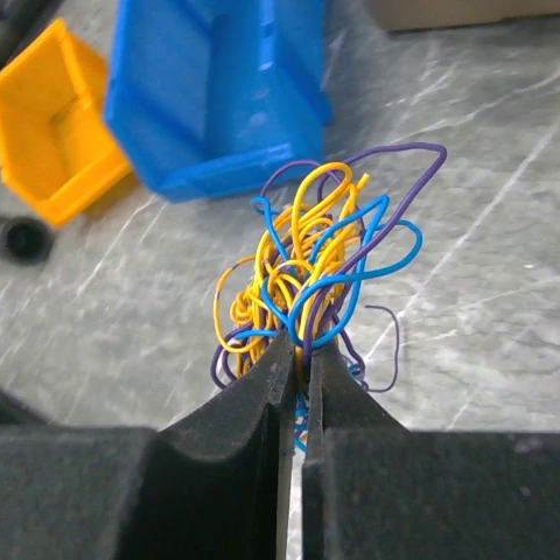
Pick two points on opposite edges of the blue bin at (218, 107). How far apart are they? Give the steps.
Actual size ≈ 17.3 cm
Edges: (106, 100), (327, 100)
Apparent size = 327 - 106 = 221 px
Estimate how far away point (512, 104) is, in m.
0.380
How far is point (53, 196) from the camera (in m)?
0.498
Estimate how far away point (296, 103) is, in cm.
36.8
